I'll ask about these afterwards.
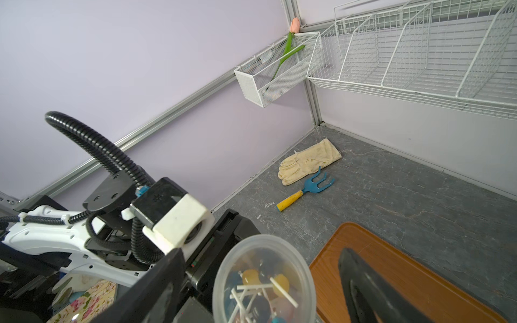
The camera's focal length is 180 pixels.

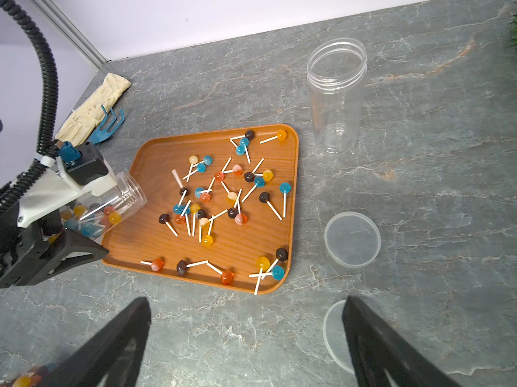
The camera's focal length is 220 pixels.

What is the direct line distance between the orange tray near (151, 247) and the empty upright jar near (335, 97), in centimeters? About 30.3 cm.
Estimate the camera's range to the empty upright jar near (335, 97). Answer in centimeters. It's about 21.2 cm away.
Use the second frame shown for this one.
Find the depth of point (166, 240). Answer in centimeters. About 31.4 cm.
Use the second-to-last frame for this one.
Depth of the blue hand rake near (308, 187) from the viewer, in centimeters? Looks like 64.0 cm.
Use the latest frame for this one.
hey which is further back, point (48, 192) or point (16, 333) My answer is point (16, 333).
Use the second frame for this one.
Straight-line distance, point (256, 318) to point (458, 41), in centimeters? roughly 43.4 cm
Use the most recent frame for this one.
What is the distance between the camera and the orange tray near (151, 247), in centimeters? 31.7 cm from the camera.
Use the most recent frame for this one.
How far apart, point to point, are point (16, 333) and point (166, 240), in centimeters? Somewhere around 29.6 cm.
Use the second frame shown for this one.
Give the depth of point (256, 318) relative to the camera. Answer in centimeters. That's 24.5 cm.
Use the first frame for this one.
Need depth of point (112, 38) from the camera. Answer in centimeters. The camera is 47.3 cm from point (112, 38).
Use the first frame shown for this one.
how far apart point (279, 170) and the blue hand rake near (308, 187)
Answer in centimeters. approx 15.0 cm
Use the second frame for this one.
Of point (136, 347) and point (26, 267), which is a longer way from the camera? Point (26, 267) is the farther one.
